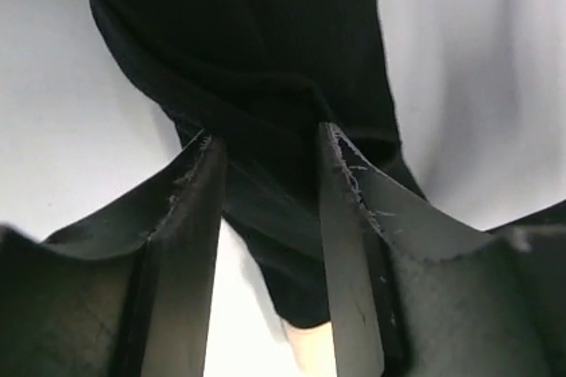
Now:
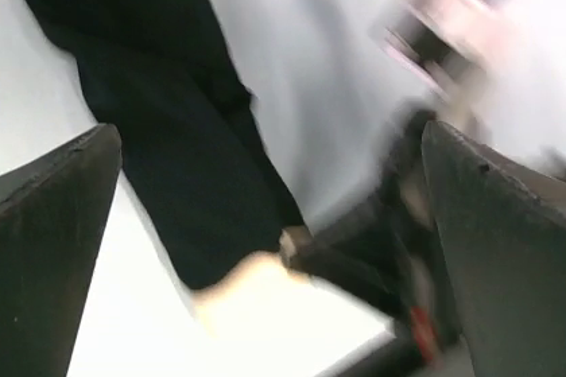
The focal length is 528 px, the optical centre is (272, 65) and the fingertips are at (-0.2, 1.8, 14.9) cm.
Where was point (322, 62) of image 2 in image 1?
[485, 23]
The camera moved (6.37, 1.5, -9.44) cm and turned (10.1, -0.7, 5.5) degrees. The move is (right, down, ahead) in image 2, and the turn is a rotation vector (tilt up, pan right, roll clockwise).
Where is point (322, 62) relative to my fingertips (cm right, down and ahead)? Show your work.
Match in image 1: (485, 23)
Lens distortion: small
Without the rotation = (485, 23) rotated by (-10.1, 0.7, -5.5) degrees = (492, 96)
Parallax in x = 492 - 322 = 170 px
Pixels from centre = 492 - 272 = 220 px
Depth = (focal length * move right - pixels from centre * move ahead) / parallax = (528 * 6.37 - 220 * (-9.44)) / 170 = (3363.36 - (-2076.8)) / 170 = 5440.16 / 170 = 32.0 cm
Right of the camera = (x - centre x) * depth / focal length = (322 - 272) * 32.0 / 528 = 3.0 cm
Down from the camera = (y - centre y) * depth / focal length = (62 - 65) * 32.0 / 528 = -0.2 cm
From the fingertips = (right, down, depth) - fingertips = (3.0, -0.2, 32.0) - (-0.2, 1.8, 14.9) = (3.2, -2.0, 17.1) cm
If I closed now, would that point be between the fingertips? no
